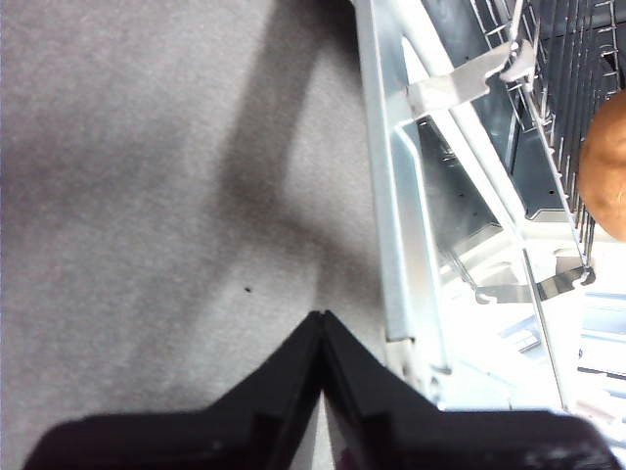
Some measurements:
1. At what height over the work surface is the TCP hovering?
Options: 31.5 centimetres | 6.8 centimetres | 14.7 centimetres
6.8 centimetres
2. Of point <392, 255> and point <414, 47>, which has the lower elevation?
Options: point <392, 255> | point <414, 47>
point <414, 47>
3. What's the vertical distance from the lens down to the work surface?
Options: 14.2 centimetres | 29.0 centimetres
14.2 centimetres
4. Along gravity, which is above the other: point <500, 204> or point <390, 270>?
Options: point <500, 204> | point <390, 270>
point <390, 270>
